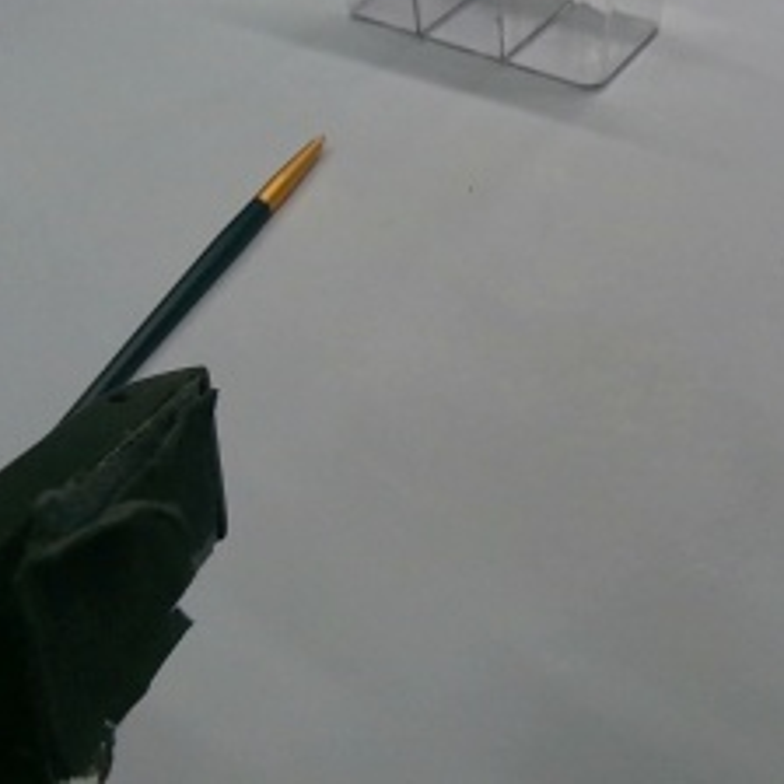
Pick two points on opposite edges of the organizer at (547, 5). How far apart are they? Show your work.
True span ≈ 12.9 cm
Opposite edges: (355, 15), (656, 15)
Apparent span = 656 - 355 = 301 px
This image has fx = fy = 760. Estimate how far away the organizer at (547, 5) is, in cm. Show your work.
Depth = focal length × true span / apparent span = 760 × 12.9 / 301 = 32.6 cm
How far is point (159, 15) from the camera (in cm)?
34.3
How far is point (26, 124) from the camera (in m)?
0.29
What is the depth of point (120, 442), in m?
0.07
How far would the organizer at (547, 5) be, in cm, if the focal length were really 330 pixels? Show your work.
Depth = focal length × true span / apparent span = 330 × 12.9 / 301 = 14.1 cm
